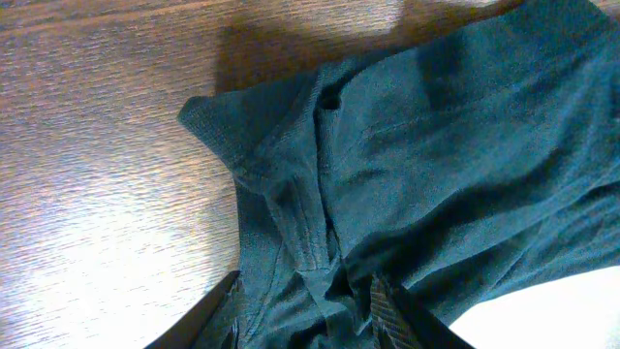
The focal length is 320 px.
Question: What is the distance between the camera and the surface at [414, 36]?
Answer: Roughly 4.8 inches from the viewpoint.

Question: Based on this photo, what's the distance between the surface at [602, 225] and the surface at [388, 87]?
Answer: I'd say 6.6 inches.

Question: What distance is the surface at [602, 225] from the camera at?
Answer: About 7.3 inches.

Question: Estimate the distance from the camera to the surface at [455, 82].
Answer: 5.1 inches from the camera.

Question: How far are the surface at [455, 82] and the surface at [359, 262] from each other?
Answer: Approximately 3.8 inches.

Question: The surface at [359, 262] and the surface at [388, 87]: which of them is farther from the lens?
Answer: The surface at [359, 262] is further away.

